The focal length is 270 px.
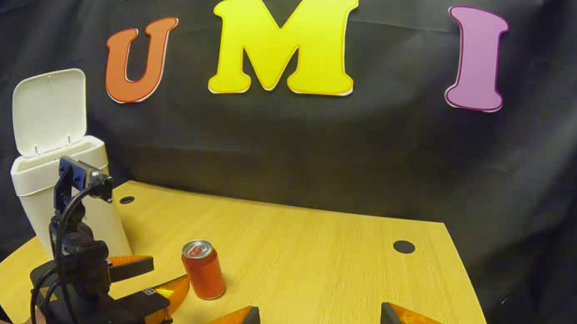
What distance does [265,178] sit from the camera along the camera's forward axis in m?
0.707

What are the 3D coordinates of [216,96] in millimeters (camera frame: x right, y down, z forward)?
(-183, -189, 640)

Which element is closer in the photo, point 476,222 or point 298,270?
point 298,270

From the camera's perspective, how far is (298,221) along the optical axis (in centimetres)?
68.5

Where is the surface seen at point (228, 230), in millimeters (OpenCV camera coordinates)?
(-155, 191, 639)

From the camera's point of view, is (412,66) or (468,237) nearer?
(412,66)

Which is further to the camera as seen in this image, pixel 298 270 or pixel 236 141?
pixel 236 141

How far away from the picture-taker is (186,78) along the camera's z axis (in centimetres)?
64.5

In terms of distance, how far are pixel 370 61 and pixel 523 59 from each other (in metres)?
0.394

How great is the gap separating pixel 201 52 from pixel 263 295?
25.54 inches

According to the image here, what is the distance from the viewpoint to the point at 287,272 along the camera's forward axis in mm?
488

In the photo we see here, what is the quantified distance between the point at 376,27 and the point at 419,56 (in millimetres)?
119

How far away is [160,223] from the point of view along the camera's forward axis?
665 millimetres

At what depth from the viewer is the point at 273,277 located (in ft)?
1.546

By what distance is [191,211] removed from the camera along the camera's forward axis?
730mm

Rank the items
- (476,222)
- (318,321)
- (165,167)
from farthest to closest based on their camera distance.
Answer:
1. (165,167)
2. (476,222)
3. (318,321)

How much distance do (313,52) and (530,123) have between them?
561 mm

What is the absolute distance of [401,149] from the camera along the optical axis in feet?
1.899

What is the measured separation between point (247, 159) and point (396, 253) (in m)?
0.454

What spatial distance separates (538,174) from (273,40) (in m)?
0.774

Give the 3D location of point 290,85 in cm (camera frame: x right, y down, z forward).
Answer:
(0.1, -19.8, 58.2)

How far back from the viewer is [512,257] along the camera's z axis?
0.564 meters

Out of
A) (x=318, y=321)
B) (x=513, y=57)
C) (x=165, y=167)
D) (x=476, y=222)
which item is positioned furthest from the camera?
(x=165, y=167)
